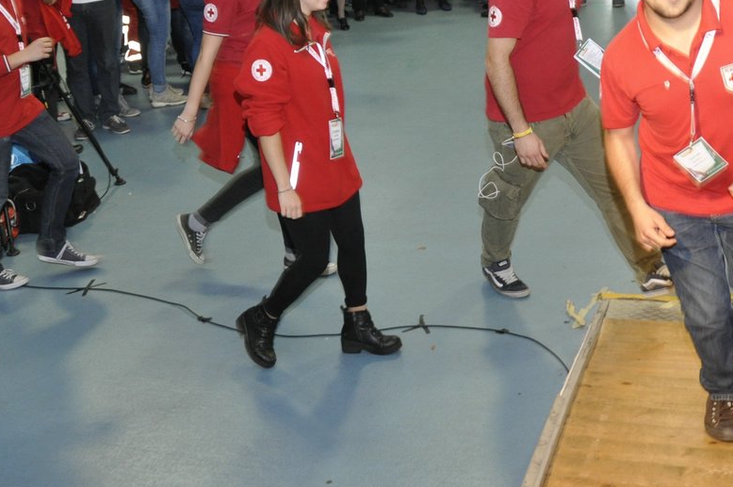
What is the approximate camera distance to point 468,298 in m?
4.71

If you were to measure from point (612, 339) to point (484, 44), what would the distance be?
5947 mm

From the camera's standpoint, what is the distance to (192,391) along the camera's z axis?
4265 millimetres

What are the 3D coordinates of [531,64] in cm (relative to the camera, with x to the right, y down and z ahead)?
(64, -69, 416)

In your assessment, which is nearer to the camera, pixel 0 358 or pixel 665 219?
pixel 665 219

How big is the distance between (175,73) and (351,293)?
5791 millimetres

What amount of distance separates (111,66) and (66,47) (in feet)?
3.41

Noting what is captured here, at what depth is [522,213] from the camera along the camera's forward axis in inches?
217

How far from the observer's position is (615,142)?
10.1 feet

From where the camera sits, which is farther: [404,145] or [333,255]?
[404,145]

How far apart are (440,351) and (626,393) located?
2.80 ft

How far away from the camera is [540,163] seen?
415 centimetres

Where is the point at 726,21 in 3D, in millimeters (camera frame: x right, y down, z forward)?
(986, -608, 2901)

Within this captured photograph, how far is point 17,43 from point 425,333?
2279 mm

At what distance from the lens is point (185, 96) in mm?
8488

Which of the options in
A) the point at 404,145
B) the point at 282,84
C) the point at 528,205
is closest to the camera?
the point at 282,84

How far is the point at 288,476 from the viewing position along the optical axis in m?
3.64

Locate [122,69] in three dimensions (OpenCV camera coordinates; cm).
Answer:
(-216, -155, 975)

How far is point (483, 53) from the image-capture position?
9.20 m

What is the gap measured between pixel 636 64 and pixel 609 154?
28 centimetres

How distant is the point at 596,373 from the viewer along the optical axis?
12.6 ft

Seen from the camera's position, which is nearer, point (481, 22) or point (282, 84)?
point (282, 84)

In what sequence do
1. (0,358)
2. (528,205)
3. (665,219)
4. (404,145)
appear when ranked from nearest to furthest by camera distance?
(665,219) < (0,358) < (528,205) < (404,145)
